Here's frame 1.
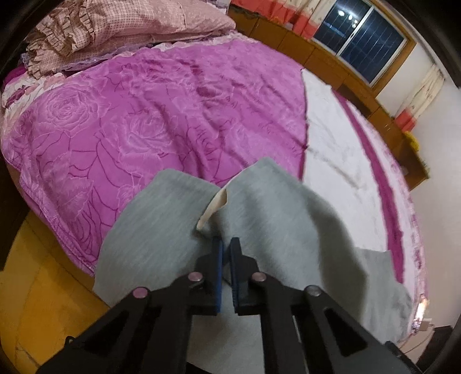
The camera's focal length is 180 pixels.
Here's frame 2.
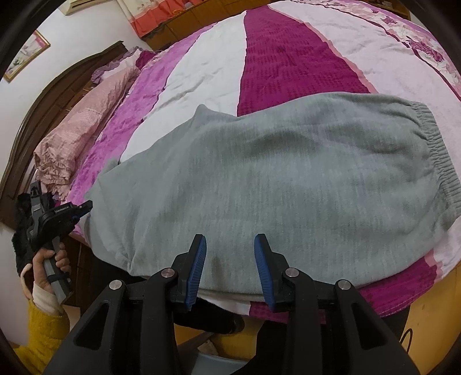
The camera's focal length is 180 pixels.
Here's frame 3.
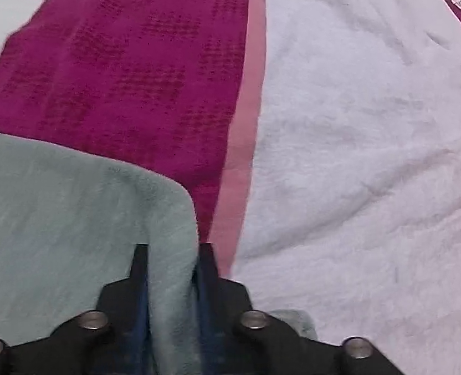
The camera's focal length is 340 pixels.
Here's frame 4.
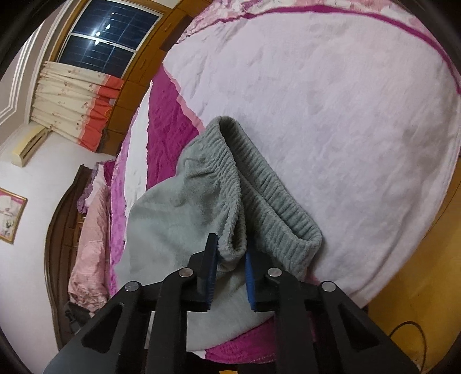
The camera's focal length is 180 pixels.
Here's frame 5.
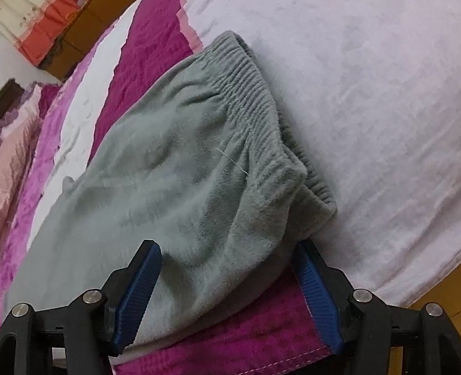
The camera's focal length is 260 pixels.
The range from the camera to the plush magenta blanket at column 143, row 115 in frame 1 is 17.8 cm.
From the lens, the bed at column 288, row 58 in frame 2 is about 23.1 cm away.
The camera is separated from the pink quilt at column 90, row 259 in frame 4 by 68.2 cm.
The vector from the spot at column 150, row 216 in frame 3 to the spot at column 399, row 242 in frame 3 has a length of 10.3 cm.
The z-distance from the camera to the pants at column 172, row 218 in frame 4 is 17.2 cm.
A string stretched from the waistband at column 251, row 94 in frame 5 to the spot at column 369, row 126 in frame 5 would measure 5.2 cm.
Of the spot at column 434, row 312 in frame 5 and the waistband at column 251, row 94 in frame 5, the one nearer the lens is the spot at column 434, row 312 in frame 5.
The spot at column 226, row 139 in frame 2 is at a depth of 17.1 cm.
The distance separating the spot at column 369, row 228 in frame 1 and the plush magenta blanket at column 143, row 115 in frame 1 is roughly 40.8 cm.
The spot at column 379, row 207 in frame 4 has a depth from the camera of 6.7 cm.
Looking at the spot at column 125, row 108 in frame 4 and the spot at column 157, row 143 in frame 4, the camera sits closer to the spot at column 157, row 143 in frame 4.
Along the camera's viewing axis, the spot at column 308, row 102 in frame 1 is 43.6 cm out.
